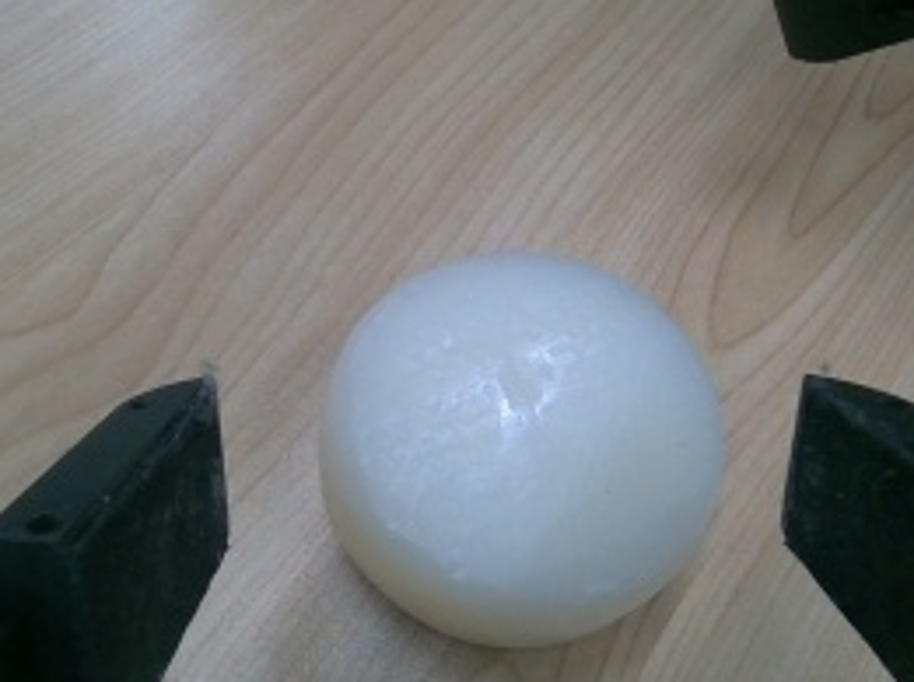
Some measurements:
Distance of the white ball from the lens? 0.112 m.
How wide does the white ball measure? 0.062 m.
